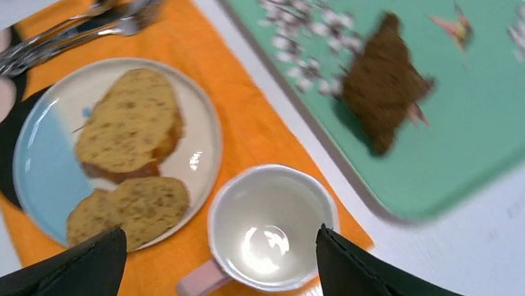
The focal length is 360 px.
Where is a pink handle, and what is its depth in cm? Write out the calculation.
Position in the image: (209, 276)
Opposite edges: (194, 270), (208, 292)
Size in pixels = √((208 - 194)² + (292 - 270)²) = 26 px
Actual size ≈ 1.7 cm
Depth = focal length × actual size / size in pixels = 360 × 1.7 / 26 = 23.5 cm
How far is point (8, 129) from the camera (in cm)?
37.5
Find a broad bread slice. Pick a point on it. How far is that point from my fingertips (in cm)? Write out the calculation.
Where the fingertips would meet: at (221, 236), depth ≈ 14.9 cm
Broad bread slice: at (132, 131), depth ≈ 33.4 cm
Ahead = object depth - fingertip depth = 33.4 - 14.9 = 18.5 cm
Right of the fingertips ≈ -9.2 cm
Down from the fingertips ≈ -7.8 cm
Total distance = √(ahead² + right² + down²) = √(18.5² + (-9.2)² + (-7.8)²) = 22.1 cm
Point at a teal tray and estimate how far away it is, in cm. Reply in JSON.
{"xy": [304, 23], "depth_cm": 39.4}
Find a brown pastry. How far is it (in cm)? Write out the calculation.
Position in the image: (383, 87)
Opposite edges: (353, 61), (415, 105)
Size in pixels = √((415 - 353)² + (105 - 61)²) = 76 px
Actual size ≈ 7.0 cm
Depth = focal length × actual size / size in pixels = 360 × 7.0 / 76 = 33.2 cm
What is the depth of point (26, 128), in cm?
36.0
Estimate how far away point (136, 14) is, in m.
0.404
